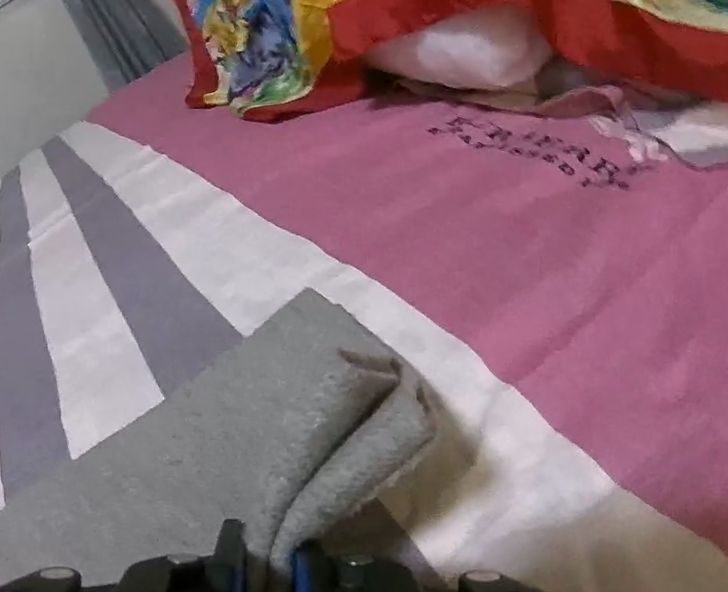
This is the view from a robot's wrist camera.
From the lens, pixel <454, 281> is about 26.0 centimetres away.
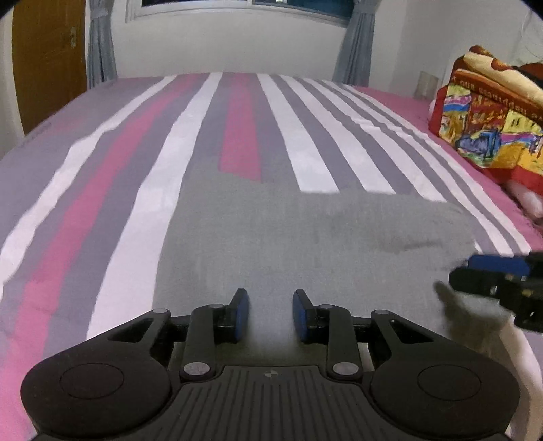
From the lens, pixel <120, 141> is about 38.5 centimetres away.
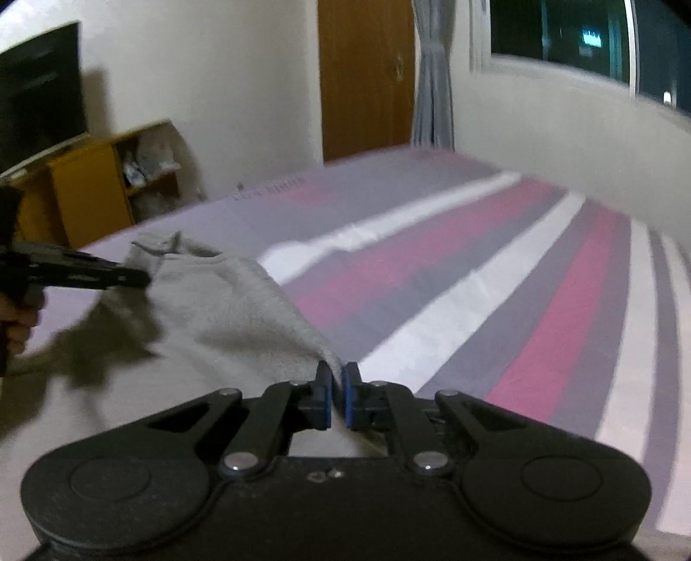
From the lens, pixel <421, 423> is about 7.2 centimetres away.
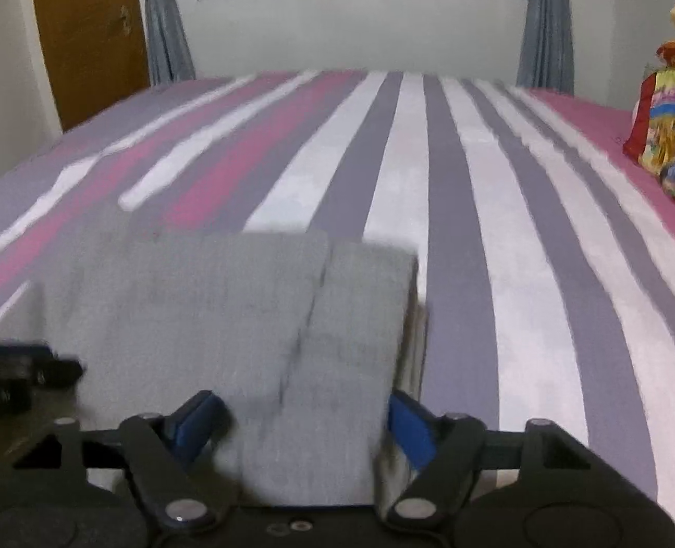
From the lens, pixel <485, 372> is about 20.7 centimetres away.
